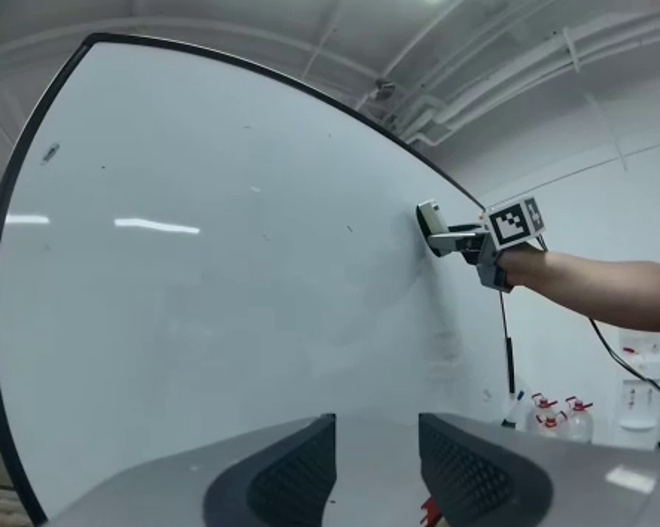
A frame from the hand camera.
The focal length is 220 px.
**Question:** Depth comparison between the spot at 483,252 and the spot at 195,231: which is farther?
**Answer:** The spot at 483,252.

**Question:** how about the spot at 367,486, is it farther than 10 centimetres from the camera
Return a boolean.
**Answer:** True

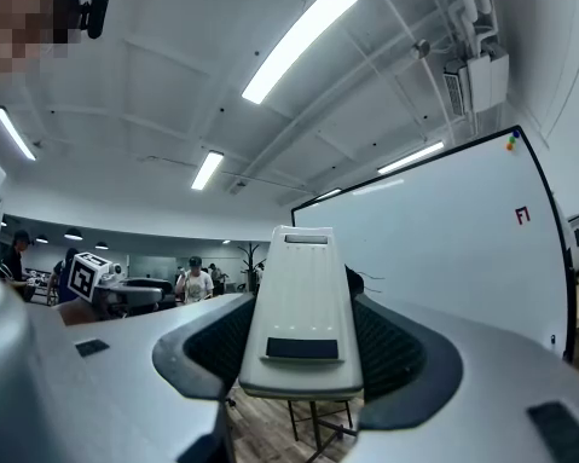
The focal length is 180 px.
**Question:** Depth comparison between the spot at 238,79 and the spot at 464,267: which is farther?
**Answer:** The spot at 238,79.

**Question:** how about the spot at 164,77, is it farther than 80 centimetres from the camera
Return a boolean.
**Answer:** True

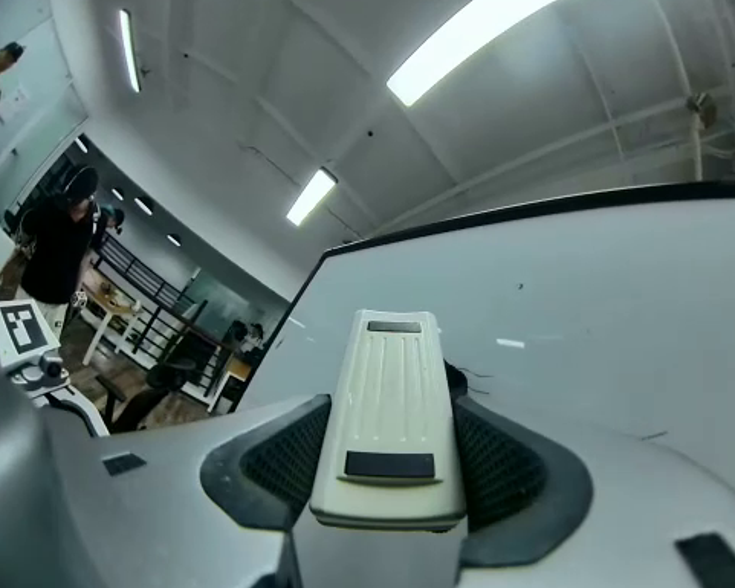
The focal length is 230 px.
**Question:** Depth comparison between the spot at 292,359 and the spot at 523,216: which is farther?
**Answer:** The spot at 292,359.

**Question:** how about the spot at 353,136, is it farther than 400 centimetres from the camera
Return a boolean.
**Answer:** False

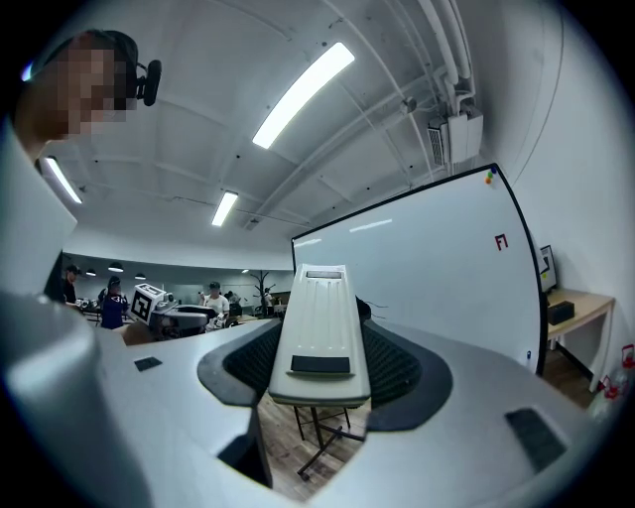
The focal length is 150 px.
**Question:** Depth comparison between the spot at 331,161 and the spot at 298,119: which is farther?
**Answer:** The spot at 331,161.

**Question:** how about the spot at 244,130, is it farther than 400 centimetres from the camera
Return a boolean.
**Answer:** False

